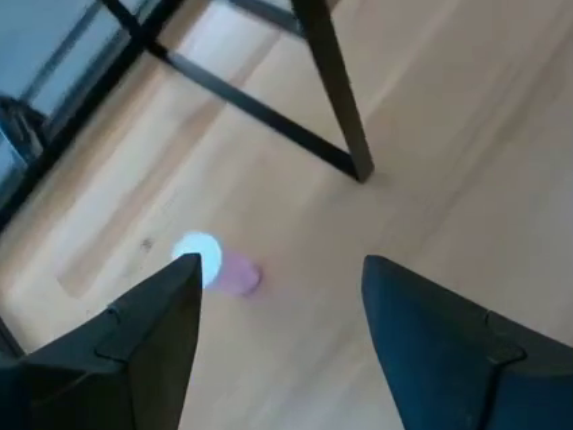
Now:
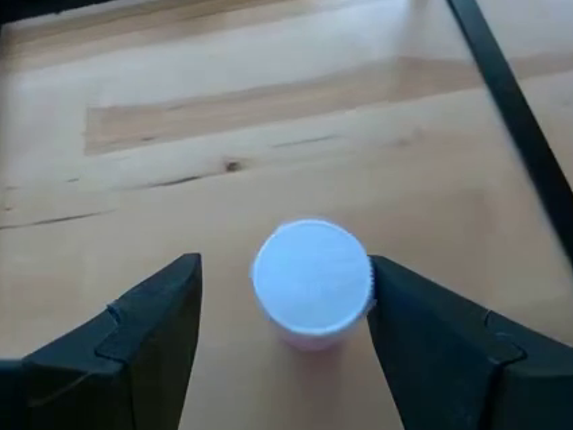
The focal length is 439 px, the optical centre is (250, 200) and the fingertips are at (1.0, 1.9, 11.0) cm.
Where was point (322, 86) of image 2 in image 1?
[158, 168]
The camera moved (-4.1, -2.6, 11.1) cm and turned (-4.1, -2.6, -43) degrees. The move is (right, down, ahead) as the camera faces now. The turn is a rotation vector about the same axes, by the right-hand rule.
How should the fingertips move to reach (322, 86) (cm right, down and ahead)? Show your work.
Same point in image 1: (158, 168)
Lens distortion: small
With the camera's turn undone = (158, 168) rotated by (4.1, 2.6, 43) degrees = (234, 92)
Disparity in x = 234 − 322 = -88 px
Pixels from centre = 234 − 250 = -16 px
Depth = (focal length × move right − pixels from centre × move ahead) / disparity = (439 × (-4.1) − (-16) × 11.1) / (-88) = (-1799.9 − (-177.6)) / (-88) = -1622.3 / (-88) = 18.4 cm
Right of the camera = (x − centre x) × depth / focal length = (322 − 250) × 18.4 / 439 = 3.0 cm
Down from the camera = (y − centre y) × depth / focal length = (86 − 200) × 18.4 / 439 = -4.8 cm
Offset = (right, down, depth) − fingertips = (3.0, -4.8, 18.4) − (1.0, 1.9, 11.0) = (2.0, -6.7, 7.4) cm
Between the fingers? no
